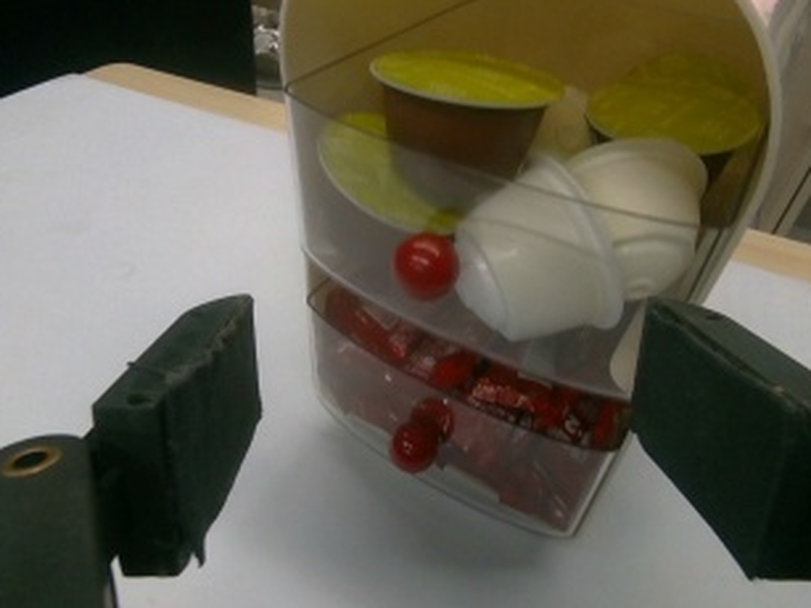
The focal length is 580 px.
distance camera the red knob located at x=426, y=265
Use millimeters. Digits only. 141
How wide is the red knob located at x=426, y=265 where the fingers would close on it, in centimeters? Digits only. 1.6
